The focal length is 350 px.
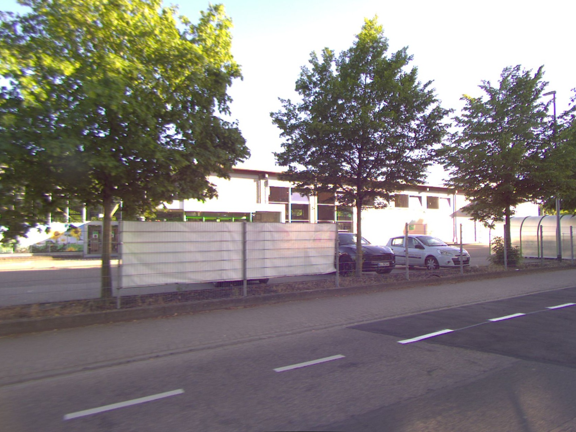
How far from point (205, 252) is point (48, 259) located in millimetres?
17630

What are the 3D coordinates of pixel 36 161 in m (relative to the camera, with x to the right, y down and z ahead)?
(-4.64, -0.98, 6.80)

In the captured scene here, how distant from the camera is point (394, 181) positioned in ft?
37.8

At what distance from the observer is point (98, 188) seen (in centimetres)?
862

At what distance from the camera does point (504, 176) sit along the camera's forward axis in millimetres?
12339

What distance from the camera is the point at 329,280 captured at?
30.4 feet

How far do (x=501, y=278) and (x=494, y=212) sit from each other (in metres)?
2.55

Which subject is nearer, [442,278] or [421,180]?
[421,180]

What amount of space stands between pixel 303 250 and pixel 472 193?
29.0 feet

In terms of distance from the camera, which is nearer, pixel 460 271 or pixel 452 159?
pixel 460 271

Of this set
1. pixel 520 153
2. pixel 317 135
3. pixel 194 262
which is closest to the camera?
pixel 194 262

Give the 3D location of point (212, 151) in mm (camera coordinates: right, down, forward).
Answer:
(-1493, -1229, 7101)

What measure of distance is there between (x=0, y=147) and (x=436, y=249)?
1312 cm

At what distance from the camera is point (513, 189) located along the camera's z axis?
42.3 feet

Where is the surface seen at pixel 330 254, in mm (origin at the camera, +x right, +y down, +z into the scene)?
(1100, 963, 9099)

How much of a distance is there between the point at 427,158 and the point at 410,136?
2.71ft

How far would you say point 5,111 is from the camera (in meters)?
6.24

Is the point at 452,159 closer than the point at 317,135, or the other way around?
the point at 317,135

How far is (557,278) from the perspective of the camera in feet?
35.0

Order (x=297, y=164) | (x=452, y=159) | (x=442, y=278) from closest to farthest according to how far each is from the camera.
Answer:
(x=297, y=164) → (x=442, y=278) → (x=452, y=159)

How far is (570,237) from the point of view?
18498mm

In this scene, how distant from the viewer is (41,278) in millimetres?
12722

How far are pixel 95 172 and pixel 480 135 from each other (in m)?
14.0
